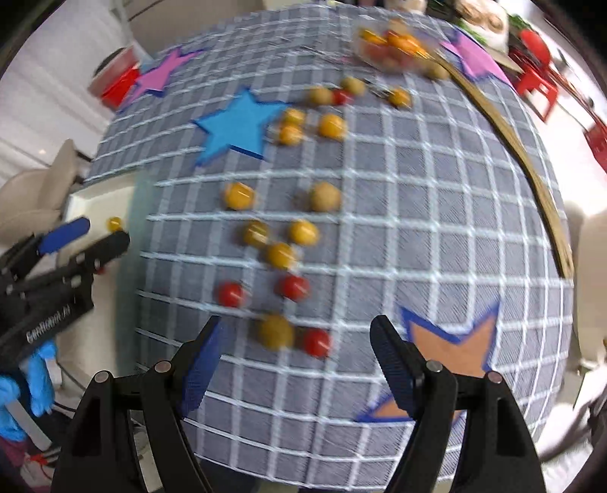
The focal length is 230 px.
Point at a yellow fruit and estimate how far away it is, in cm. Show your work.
Location: (304, 233)
Endpoints: (290, 228), (318, 237)
Span in the image = sqrt((318 - 290)^2 + (237 - 228)^2) = 29 px
Real span: about 2.3 cm
Depth = focal length * real span / span in the image = 230 * 2.3 / 29 = 18.2 cm
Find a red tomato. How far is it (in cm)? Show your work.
Location: (317, 339)
Endpoints: (303, 343), (331, 343)
Span in the image = 331 - 303 = 28 px
Real span: about 2.0 cm
Depth = focal length * real span / span in the image = 230 * 2.0 / 28 = 16.4 cm
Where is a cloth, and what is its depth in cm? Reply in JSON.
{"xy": [437, 231], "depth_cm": 17.3}
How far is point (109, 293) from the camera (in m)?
0.22
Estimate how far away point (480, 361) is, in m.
0.14
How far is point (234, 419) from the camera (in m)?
0.17
